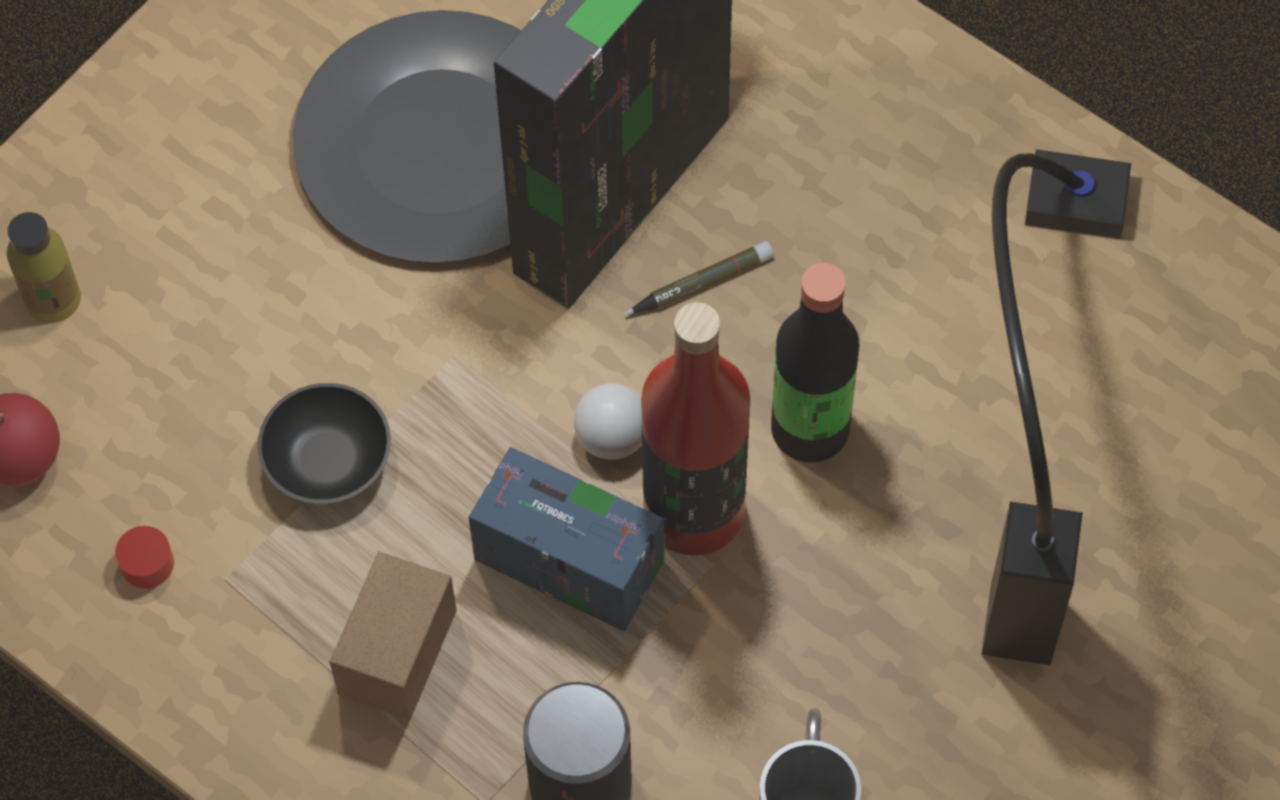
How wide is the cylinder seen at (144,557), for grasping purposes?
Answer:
4 centimeters
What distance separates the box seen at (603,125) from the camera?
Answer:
230 centimeters
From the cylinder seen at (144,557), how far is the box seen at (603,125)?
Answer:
46 centimeters
